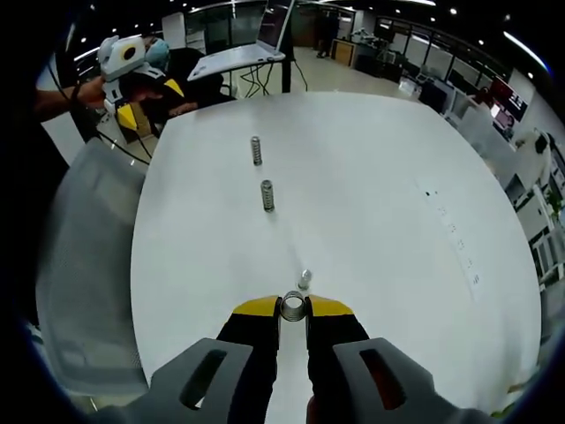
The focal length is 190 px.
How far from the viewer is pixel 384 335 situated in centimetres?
18.6

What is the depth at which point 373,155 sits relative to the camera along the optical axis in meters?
0.366

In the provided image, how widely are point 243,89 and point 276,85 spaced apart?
55.3 centimetres

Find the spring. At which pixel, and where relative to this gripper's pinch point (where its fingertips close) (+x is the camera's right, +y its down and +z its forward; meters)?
(294, 308), offset (-0.001, -0.003, -0.016)

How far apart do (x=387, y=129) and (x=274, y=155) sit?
34.2 cm

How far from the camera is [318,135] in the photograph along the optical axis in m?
0.389

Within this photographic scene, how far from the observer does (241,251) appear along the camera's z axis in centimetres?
24.6

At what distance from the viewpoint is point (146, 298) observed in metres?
0.196

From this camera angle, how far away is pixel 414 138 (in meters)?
0.432

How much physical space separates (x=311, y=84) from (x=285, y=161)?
2.949 m

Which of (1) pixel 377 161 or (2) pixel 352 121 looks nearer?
(1) pixel 377 161

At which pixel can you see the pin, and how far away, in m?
(305,279), 0.178 m

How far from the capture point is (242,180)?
1.024 feet

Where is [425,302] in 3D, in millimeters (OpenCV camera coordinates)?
(206, 131, 205)

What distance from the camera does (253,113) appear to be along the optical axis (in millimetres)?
441

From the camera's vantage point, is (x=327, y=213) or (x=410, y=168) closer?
(x=327, y=213)

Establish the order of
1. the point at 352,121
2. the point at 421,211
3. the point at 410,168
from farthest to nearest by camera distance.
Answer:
the point at 352,121
the point at 410,168
the point at 421,211

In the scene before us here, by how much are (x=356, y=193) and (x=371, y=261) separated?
0.120 m

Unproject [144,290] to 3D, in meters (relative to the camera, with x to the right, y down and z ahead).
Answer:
(-0.219, 0.112, 0.202)
